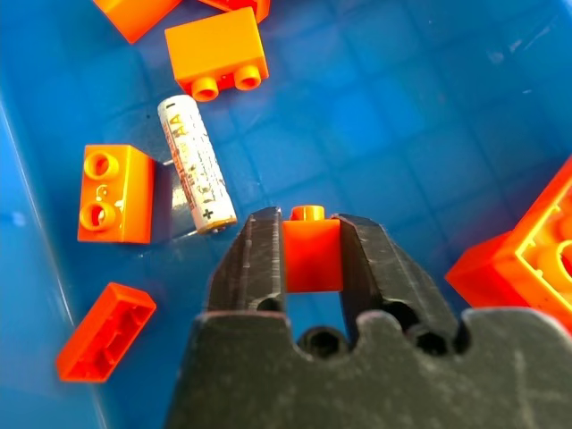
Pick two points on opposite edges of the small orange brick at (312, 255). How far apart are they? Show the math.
Physical span ≈ 2.5 cm
Opposite edges: (310, 205), (314, 292)
Span in the image = √((314 - 310)² + (292 - 205)²) = 87 px
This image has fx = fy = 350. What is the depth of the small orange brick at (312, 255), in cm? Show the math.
Depth = focal length × physical span / span in the image = 350 × 2.5 / 87 = 10.1 cm
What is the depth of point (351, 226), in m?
0.089
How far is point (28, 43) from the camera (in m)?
0.138
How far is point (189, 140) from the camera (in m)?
0.115
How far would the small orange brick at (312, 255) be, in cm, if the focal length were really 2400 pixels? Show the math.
Depth = focal length × physical span / span in the image = 2400 × 2.5 / 87 = 69.0 cm
